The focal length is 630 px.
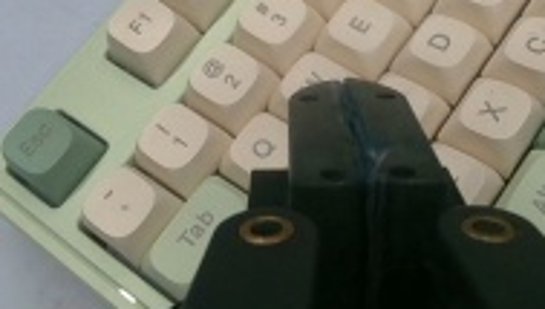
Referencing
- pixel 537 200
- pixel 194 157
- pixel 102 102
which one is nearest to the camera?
pixel 537 200

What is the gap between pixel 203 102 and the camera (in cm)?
14.8

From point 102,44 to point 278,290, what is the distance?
119 mm

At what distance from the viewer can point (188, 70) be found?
15.9 centimetres

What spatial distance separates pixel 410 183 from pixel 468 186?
4.7 centimetres

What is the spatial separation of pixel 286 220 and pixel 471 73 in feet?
0.252

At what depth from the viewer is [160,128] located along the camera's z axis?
0.477ft

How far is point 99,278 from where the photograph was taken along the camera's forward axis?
14.4 cm

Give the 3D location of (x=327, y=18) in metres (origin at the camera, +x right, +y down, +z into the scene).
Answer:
(0.014, -0.033, 0.156)

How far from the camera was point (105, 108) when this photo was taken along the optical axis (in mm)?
161

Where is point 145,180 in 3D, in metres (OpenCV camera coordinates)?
(-0.028, 0.006, 0.142)

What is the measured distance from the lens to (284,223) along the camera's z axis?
0.080m

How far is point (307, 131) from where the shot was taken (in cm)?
9.9

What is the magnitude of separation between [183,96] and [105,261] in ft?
0.143

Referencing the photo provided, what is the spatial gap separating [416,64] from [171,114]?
0.187 feet

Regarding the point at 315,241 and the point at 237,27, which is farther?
the point at 237,27

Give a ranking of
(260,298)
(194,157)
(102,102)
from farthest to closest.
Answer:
(102,102) > (194,157) > (260,298)

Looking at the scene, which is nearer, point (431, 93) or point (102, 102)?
point (431, 93)

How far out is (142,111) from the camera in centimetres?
15.8

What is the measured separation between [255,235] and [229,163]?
0.062m

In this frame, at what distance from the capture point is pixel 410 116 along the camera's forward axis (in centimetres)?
10.2

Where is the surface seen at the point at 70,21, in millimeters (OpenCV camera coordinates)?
(-69, -45, 221)

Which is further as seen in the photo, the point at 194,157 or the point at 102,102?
the point at 102,102
